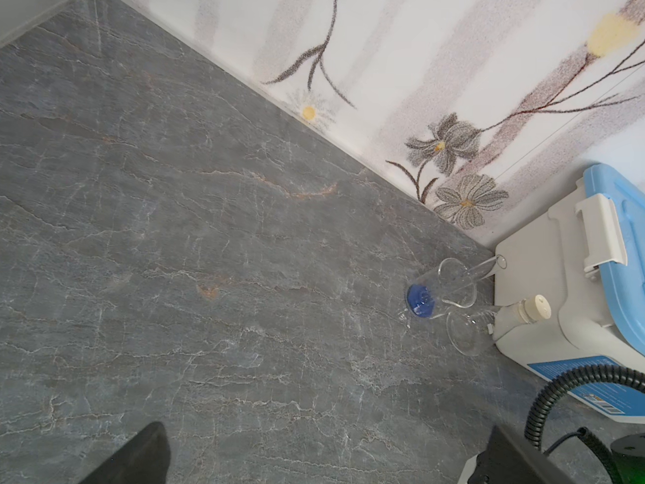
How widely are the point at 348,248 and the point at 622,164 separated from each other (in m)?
0.384

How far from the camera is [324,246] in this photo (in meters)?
0.405

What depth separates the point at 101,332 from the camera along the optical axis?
26.8cm

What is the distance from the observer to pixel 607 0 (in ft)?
1.110

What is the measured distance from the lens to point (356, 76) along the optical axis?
1.470 ft

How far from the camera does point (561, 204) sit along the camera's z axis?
46.8 centimetres

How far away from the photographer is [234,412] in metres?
0.286

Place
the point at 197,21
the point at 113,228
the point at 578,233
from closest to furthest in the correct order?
the point at 113,228 < the point at 578,233 < the point at 197,21

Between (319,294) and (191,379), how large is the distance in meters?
0.154

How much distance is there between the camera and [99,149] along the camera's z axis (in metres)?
0.329

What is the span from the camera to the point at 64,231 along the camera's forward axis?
0.940ft

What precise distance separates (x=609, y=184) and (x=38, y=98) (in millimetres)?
643

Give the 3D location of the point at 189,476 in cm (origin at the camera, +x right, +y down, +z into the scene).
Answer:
(-10.5, 17.4, 25.4)

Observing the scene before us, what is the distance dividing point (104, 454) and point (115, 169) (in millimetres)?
236

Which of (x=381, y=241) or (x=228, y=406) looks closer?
(x=228, y=406)

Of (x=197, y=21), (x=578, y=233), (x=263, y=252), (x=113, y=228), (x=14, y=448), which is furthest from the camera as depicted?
(x=197, y=21)

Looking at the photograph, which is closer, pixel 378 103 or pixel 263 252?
pixel 263 252

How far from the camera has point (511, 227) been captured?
558 mm

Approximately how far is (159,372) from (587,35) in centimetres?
53.1

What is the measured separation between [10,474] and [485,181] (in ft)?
1.946

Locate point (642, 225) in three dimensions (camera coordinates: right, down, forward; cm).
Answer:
(39.9, -1.9, 40.9)

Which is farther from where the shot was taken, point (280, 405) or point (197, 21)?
point (197, 21)

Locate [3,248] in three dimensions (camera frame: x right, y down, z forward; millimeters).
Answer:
(-253, 6, 263)
